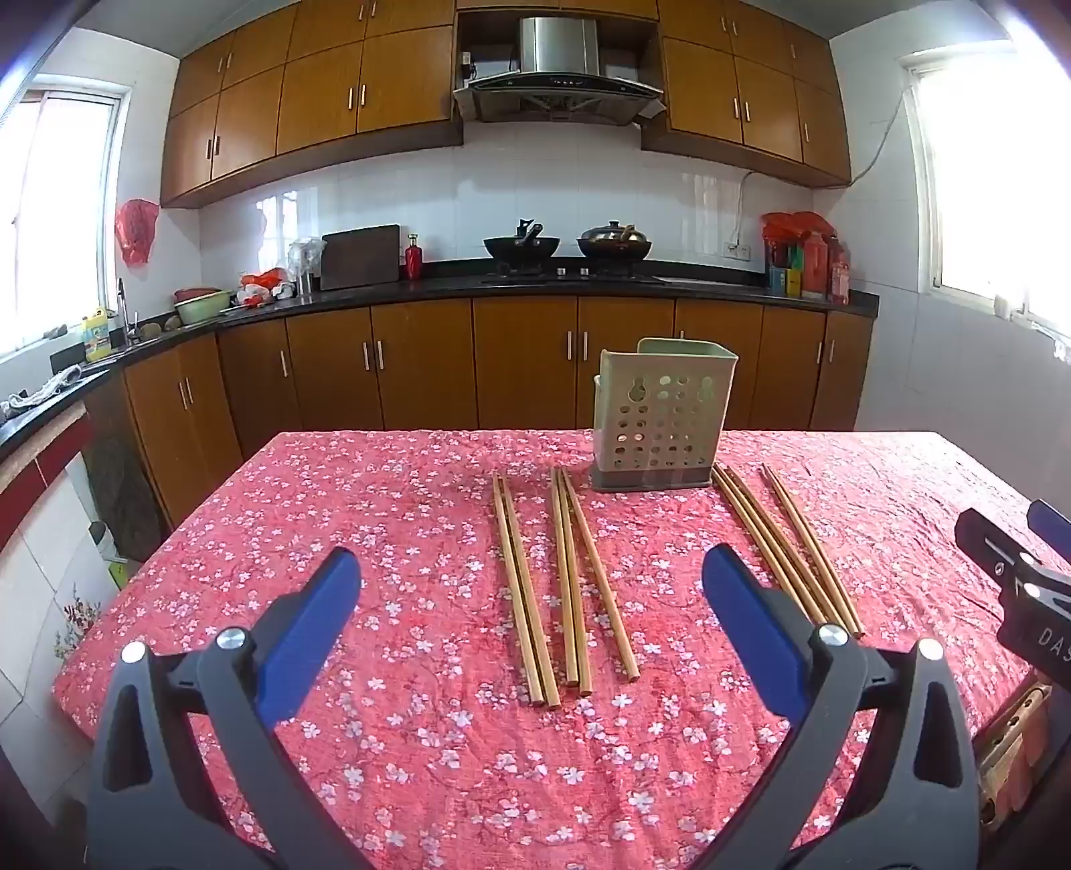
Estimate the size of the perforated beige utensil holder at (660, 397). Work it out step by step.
True size: about 15.6 cm
Opposite edges: (659, 488), (668, 339)
Apparent size = sqrt((668 - 659)^2 + (488 - 339)^2) = 149 px
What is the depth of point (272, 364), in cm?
142.8
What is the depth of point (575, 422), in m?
1.629
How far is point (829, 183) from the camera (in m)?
1.512
